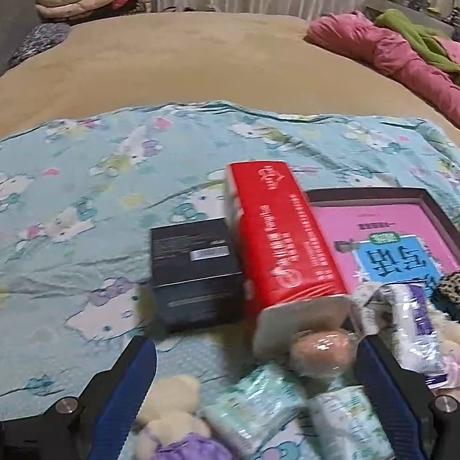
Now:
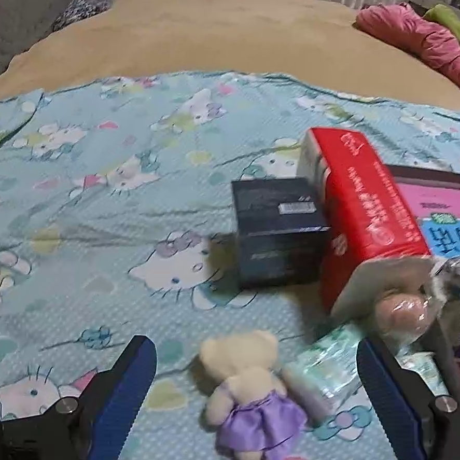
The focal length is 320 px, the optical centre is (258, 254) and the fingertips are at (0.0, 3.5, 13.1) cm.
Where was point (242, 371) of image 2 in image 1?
[163, 415]
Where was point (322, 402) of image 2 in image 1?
[241, 442]
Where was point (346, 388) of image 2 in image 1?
[266, 428]
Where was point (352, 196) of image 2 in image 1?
[261, 237]
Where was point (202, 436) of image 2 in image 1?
out of view
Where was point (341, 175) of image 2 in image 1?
[253, 214]
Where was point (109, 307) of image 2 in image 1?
[49, 356]
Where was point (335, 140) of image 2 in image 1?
[252, 176]
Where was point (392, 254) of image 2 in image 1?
[299, 297]
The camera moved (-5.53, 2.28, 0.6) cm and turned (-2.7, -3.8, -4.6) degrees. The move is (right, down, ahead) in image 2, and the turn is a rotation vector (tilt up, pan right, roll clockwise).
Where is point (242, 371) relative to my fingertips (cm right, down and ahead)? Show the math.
Match in image 1: (163, 415)
Lens distortion: too large to triangulate
Depth ≈ 21.4 cm
Right of the camera ≈ -1.2 cm
Down from the camera ≈ 8.2 cm
From the fingertips = (right, down, depth) − fingertips = (-1.2, 8.2, 21.4) − (0.0, 3.5, 13.1) = (-1.2, 4.7, 8.3) cm
Between the fingers? no
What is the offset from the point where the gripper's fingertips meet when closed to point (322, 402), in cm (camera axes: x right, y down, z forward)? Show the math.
Match in image 1: (241, 442)
Lens distortion: too large to triangulate
Depth ≈ 20.8 cm
Right of the camera ≈ 4.6 cm
Down from the camera ≈ 10.5 cm
From the fingertips = (right, down, depth) − fingertips = (4.6, 10.5, 20.8) − (0.0, 3.5, 13.1) = (4.6, 7.0, 7.7) cm
Between the fingers? no
